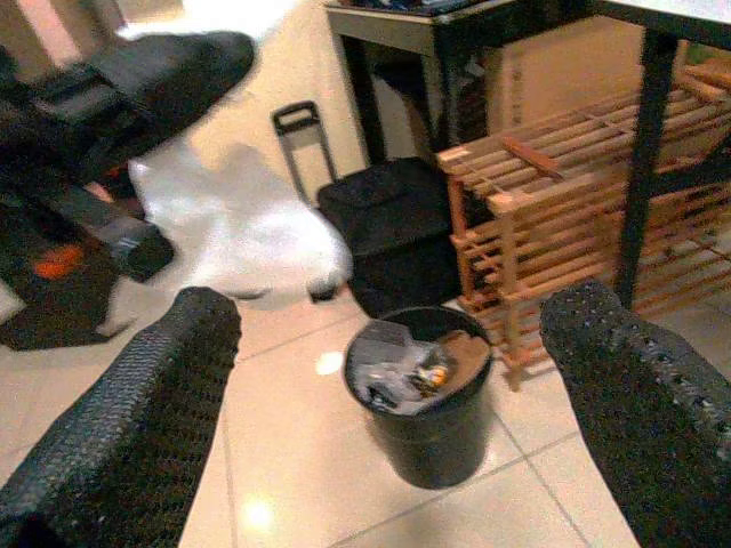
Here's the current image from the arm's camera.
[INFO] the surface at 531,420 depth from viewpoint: 32.3 inches.
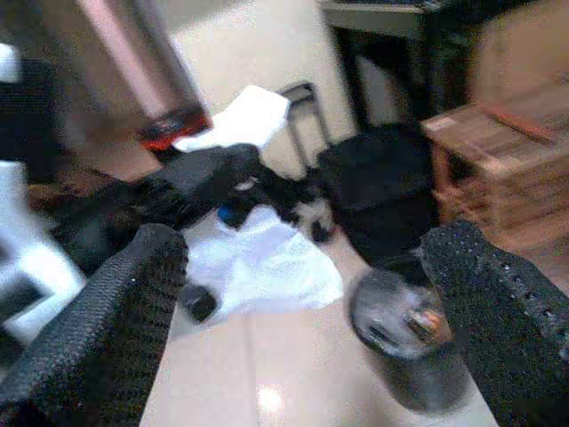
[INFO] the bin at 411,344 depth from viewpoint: 24.7 inches.
